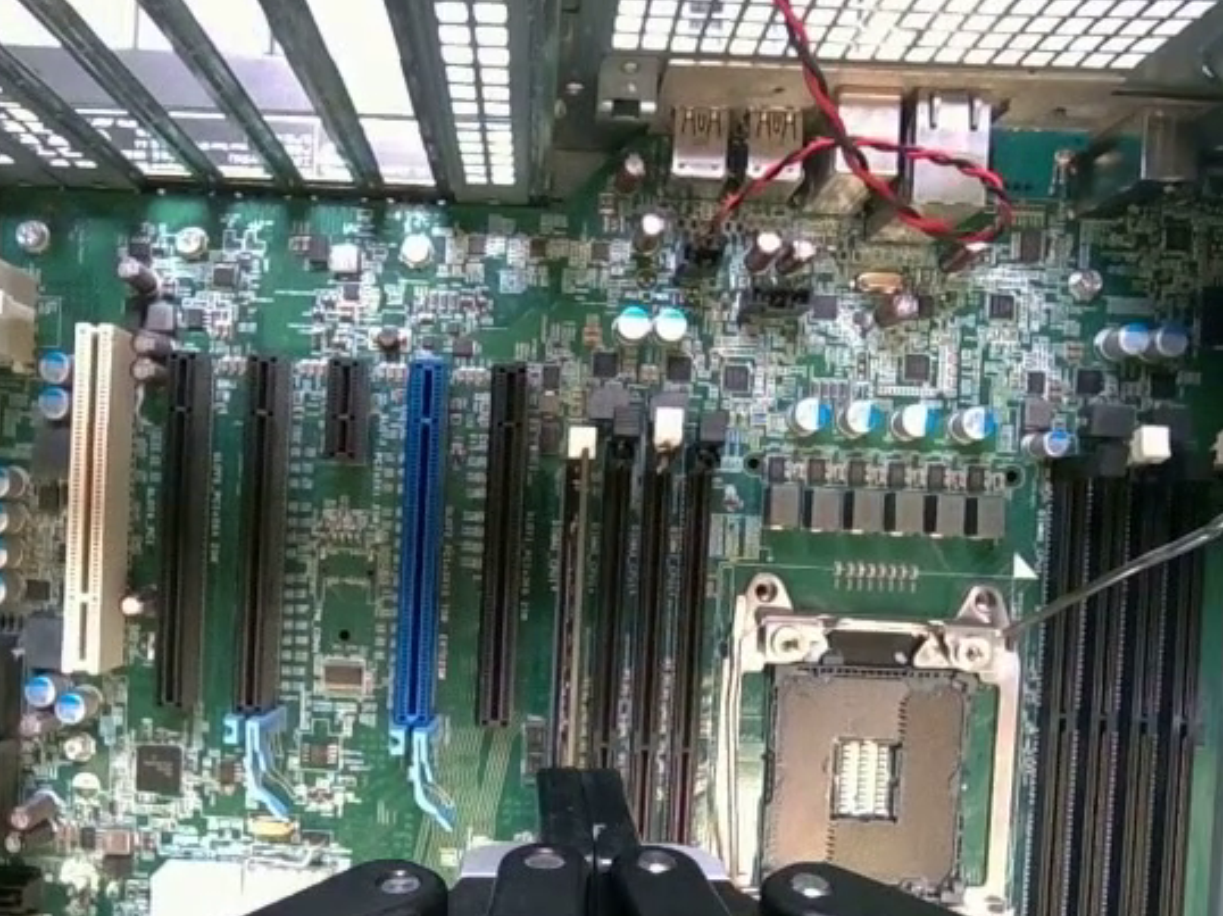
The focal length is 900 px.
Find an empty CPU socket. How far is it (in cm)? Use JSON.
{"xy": [878, 760], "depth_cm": 22.8}
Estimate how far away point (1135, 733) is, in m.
0.22
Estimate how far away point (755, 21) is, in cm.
17.8
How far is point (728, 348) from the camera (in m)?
0.23
